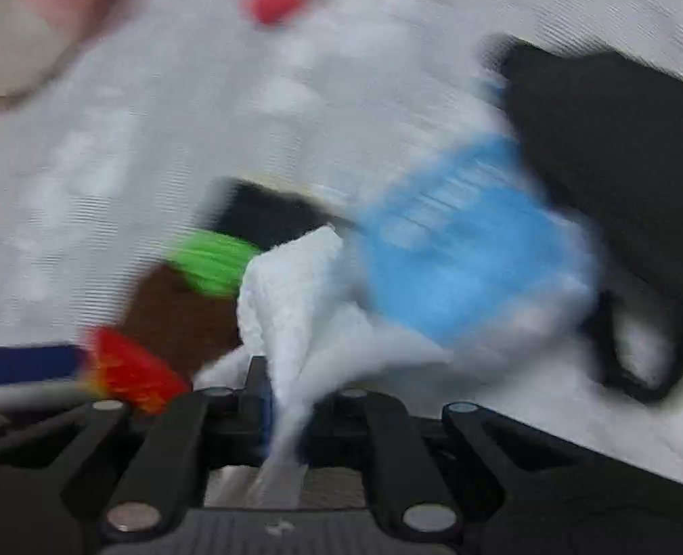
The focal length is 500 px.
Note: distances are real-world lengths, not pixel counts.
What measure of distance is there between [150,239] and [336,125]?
12.5cm

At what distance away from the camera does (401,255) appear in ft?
0.510

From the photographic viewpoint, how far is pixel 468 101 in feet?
0.760

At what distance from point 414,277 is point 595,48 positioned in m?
0.136

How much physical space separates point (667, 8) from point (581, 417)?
0.725 ft

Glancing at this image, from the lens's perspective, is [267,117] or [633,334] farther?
[267,117]

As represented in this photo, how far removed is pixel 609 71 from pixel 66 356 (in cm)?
27.3

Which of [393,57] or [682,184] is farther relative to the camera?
[393,57]

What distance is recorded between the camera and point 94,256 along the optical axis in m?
0.295

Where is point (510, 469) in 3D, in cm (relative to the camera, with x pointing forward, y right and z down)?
(6.9, 2.6, 2.9)

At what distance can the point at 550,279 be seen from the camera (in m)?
0.140

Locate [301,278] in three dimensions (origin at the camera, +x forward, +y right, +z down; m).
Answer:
(0.143, -0.011, 0.000)

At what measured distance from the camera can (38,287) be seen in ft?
1.004

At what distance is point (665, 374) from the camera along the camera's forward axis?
0.468ft

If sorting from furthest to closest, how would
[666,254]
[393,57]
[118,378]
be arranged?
[393,57] → [118,378] → [666,254]

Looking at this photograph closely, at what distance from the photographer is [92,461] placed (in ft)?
0.217

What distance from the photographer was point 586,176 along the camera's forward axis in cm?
15.8

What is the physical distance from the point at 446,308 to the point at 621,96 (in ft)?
0.365

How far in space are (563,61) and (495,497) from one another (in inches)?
7.07

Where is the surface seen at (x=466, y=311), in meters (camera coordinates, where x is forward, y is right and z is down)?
(0.142, 0.036, 0.010)

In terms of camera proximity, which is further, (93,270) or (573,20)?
(93,270)

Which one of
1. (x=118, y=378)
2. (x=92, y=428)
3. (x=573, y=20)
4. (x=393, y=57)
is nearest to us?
(x=92, y=428)

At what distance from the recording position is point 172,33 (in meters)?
0.400
